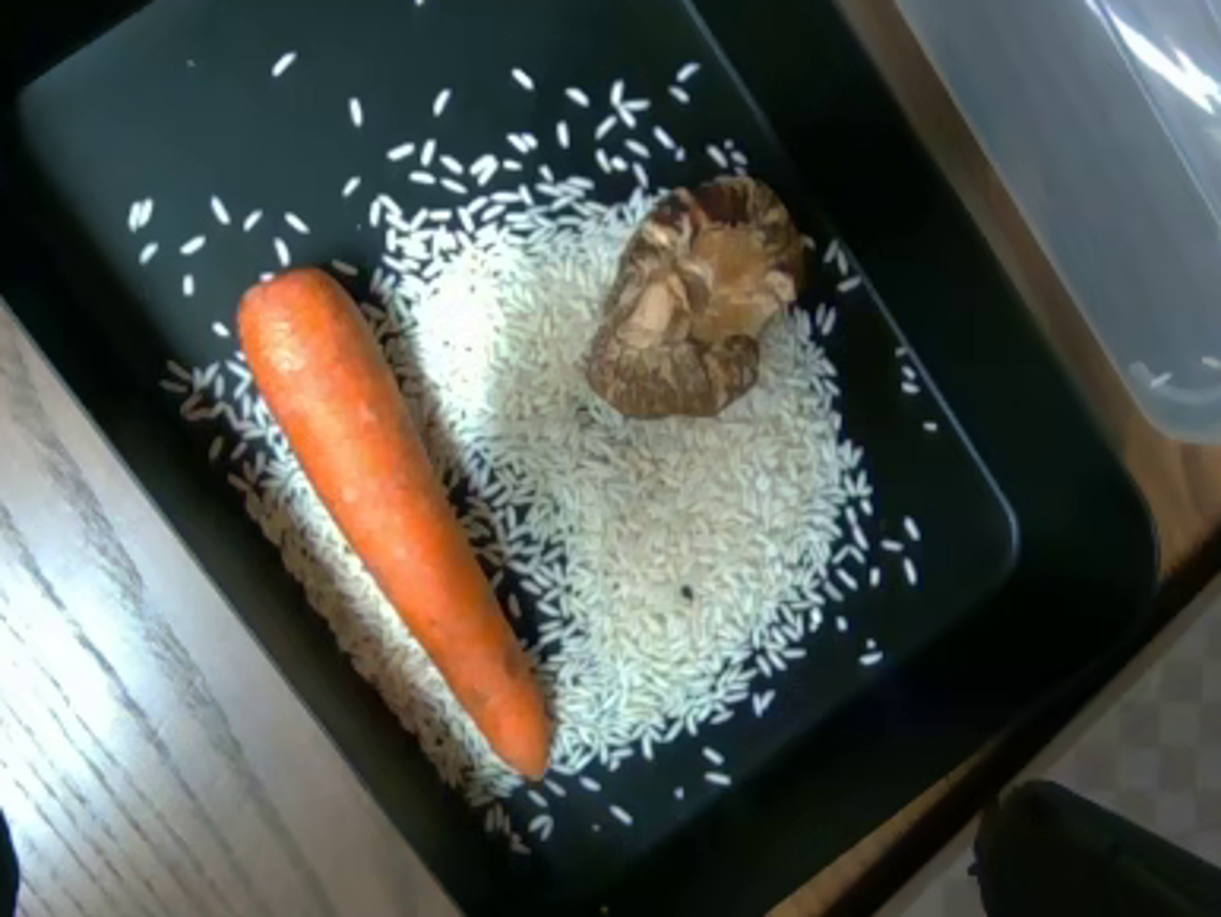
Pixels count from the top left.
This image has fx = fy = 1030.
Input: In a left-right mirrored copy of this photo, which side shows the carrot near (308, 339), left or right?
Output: Right.
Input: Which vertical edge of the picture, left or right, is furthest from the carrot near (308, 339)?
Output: Right.
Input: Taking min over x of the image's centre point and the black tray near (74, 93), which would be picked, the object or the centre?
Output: The object.
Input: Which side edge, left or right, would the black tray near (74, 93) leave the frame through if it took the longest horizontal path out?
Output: Right.
